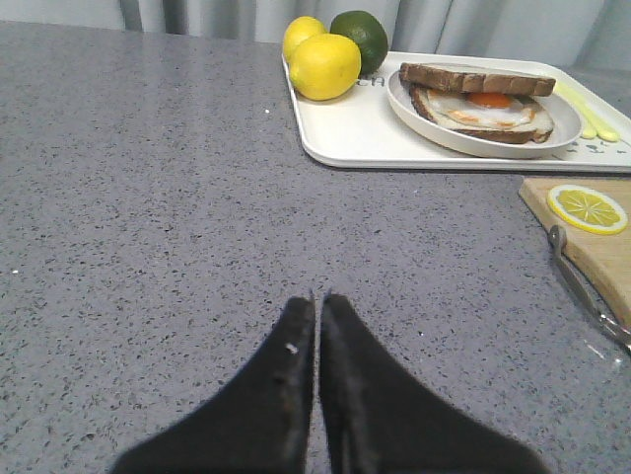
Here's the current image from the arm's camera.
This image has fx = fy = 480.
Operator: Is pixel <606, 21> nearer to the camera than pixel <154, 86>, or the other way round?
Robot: pixel <154, 86>
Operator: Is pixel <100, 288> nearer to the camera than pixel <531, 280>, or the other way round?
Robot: pixel <100, 288>
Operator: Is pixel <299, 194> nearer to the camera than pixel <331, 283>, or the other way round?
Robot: pixel <331, 283>
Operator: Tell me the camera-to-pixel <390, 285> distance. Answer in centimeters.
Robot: 30.8
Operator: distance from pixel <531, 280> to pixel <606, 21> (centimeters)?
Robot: 57.2
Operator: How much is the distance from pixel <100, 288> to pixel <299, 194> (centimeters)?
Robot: 15.8
